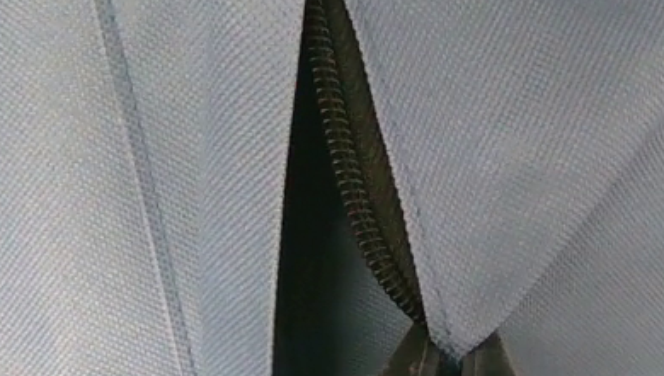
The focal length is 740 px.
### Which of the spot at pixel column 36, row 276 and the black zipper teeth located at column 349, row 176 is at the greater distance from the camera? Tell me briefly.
The spot at pixel column 36, row 276 is the farther one.

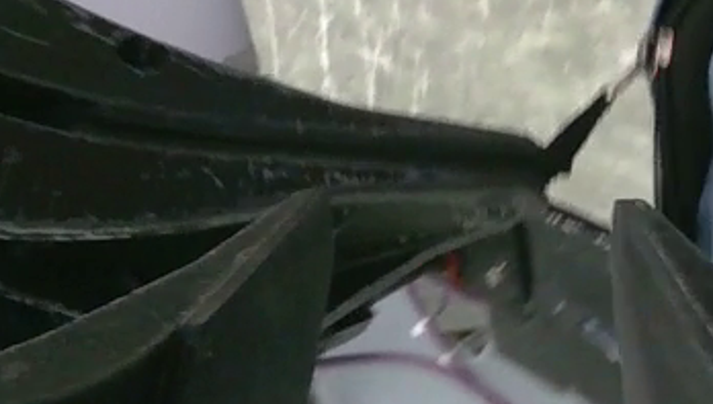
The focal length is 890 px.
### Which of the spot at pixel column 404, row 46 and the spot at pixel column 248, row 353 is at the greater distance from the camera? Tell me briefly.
The spot at pixel column 404, row 46 is the farther one.

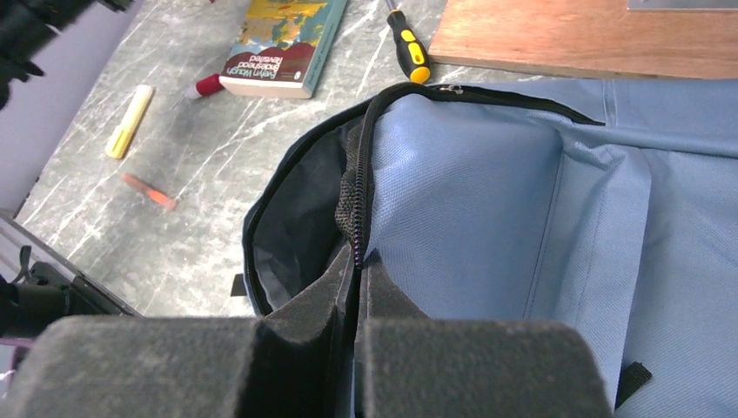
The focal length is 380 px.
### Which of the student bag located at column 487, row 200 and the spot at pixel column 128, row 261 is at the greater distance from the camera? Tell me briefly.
The spot at pixel column 128, row 261 is the farther one.

